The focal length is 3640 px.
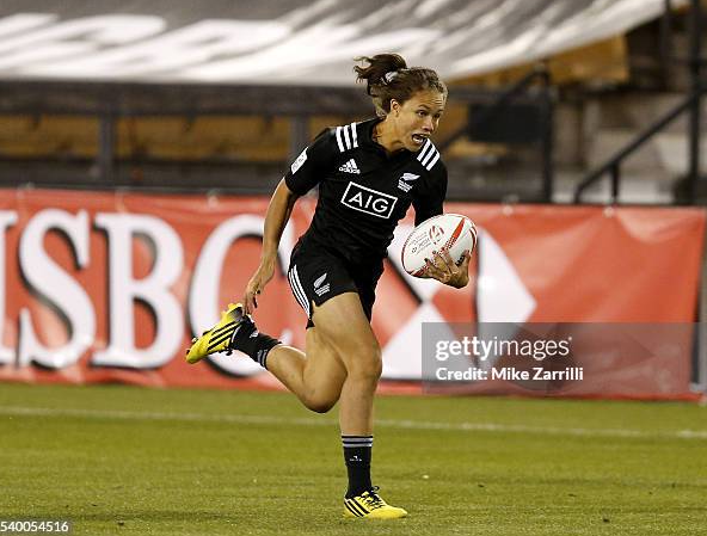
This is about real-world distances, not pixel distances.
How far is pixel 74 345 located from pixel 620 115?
564 inches

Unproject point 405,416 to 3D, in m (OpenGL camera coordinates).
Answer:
(0.40, -1.14, -28.17)

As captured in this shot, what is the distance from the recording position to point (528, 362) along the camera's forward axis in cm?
2778

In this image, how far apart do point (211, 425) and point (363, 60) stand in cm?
1030

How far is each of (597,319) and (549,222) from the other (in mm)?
1079

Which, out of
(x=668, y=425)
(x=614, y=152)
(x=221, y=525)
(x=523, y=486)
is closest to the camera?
(x=221, y=525)

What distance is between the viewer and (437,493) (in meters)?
18.4

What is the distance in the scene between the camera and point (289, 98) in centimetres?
3856

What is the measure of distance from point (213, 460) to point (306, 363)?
469 cm

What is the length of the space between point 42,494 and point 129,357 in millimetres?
14339

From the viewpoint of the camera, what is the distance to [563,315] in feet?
101

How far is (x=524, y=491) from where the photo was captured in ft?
61.5

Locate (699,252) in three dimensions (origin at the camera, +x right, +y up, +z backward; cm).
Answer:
(293, 13, -3092)

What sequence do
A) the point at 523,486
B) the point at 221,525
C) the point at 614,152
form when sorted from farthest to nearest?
the point at 614,152
the point at 523,486
the point at 221,525

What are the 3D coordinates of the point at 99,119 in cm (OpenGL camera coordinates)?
(-258, 150, -3700)

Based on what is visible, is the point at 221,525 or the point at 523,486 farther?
the point at 523,486

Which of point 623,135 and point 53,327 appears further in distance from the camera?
point 623,135

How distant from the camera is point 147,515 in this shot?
16.1 m

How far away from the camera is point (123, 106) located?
37.6 m

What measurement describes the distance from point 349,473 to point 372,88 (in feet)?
5.70

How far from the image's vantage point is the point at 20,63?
37.2m

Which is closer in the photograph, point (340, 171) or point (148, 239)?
point (340, 171)

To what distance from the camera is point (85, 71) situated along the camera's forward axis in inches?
1454
